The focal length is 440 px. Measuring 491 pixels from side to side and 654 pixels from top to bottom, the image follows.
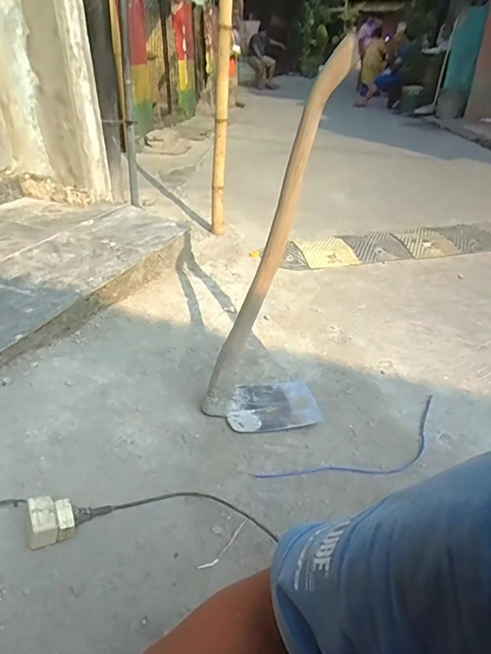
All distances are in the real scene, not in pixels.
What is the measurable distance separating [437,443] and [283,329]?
0.60m

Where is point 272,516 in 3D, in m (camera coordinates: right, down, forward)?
(0.053, 0.373, 0.875)

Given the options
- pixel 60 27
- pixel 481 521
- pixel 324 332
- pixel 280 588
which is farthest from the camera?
pixel 60 27

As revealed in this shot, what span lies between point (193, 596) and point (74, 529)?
9.12 inches

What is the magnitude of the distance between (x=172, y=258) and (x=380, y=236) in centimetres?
106.7

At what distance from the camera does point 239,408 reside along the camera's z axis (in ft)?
3.58

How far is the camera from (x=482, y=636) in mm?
171

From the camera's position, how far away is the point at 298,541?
1.022 feet

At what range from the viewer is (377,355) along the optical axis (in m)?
1.38

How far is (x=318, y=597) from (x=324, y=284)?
1.63m

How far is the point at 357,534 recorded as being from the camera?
9.66 inches

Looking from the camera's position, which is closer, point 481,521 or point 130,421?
point 481,521

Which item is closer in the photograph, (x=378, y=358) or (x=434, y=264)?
(x=378, y=358)

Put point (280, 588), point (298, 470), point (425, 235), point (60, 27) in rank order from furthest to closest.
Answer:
point (425, 235), point (60, 27), point (298, 470), point (280, 588)

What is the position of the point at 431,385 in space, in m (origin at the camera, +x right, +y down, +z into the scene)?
(0.525, 0.165, 1.253)

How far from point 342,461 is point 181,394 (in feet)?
1.37

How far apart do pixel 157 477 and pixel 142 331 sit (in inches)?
21.44

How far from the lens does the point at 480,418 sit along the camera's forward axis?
1162 millimetres

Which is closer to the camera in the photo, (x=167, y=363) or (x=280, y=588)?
(x=280, y=588)

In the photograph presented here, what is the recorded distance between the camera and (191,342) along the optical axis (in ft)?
4.25

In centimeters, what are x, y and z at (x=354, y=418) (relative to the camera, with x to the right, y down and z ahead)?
(27.7, 23.1, 112.7)

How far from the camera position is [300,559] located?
284 mm

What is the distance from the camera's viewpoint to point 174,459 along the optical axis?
3.065ft
